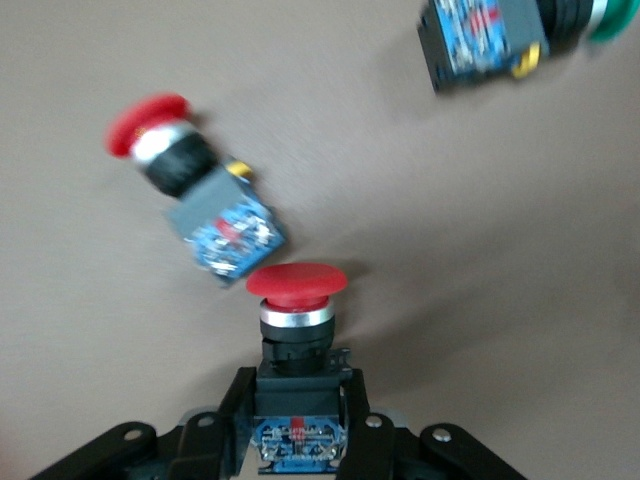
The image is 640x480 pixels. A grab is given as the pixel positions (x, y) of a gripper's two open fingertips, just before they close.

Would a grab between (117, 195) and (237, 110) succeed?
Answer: Yes

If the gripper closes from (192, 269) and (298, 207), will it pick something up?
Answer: Yes

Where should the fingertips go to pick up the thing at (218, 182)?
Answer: [[166, 237], [270, 153]]

